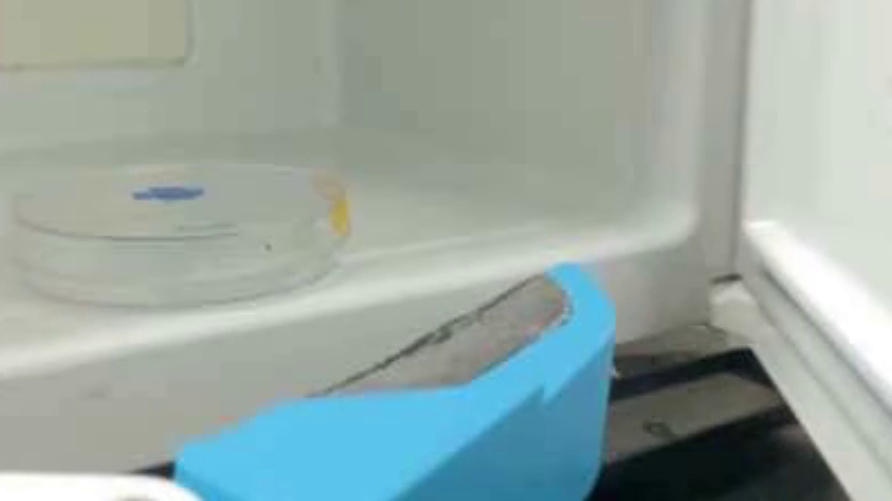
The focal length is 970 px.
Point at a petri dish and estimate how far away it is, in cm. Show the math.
Location: (180, 243)
Edges: (14, 241), (349, 231)
Apparent size = √((349 − 14)² + (241 − 231)²) = 335 px
Actual size ≈ 10.7 cm
Depth = focal length × actual size ÷ apparent size = 970 × 10.7 ÷ 335 = 31.0 cm
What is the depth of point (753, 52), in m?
0.313
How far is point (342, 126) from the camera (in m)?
0.546
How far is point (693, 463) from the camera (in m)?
0.310
